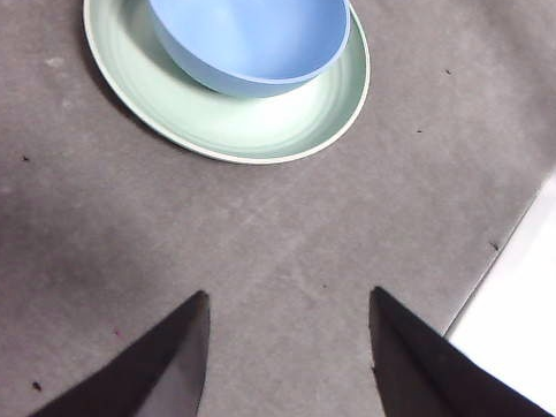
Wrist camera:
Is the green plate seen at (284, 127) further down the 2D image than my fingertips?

No.

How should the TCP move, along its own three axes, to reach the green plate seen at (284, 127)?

Left: 0.2 inches; down: 1.0 inches; forward: 10.1 inches.

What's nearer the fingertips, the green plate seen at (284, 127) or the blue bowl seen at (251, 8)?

The green plate.

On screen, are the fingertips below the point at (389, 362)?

No.

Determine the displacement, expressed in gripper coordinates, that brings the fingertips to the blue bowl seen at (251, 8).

Left: 1.3 inches; up: 2.1 inches; forward: 12.5 inches.

